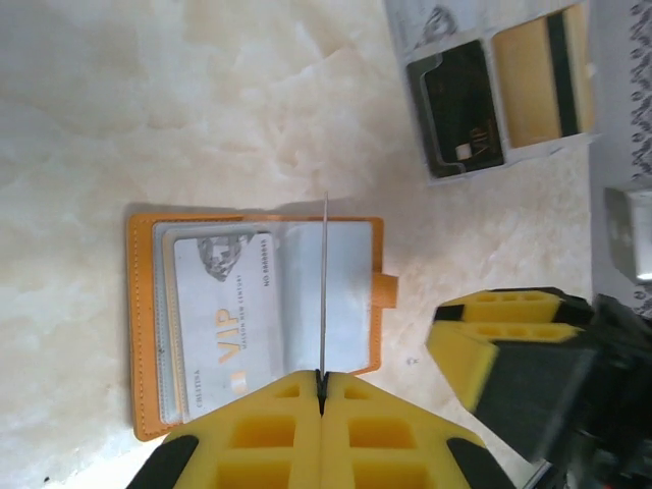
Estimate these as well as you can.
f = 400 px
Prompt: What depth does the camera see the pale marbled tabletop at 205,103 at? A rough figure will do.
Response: It's roughly 20cm from the lens.

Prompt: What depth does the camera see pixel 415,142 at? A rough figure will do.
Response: It's roughly 31cm from the lens.

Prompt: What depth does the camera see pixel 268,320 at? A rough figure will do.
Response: It's roughly 22cm from the lens.

